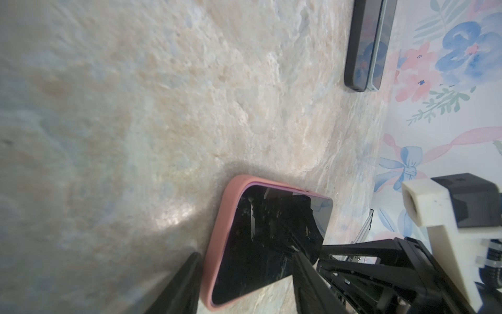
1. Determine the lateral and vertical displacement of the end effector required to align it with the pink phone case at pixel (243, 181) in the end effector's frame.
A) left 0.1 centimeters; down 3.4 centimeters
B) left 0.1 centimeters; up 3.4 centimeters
B
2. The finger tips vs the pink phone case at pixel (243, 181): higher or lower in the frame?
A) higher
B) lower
B
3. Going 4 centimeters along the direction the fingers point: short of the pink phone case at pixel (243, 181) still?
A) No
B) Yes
A
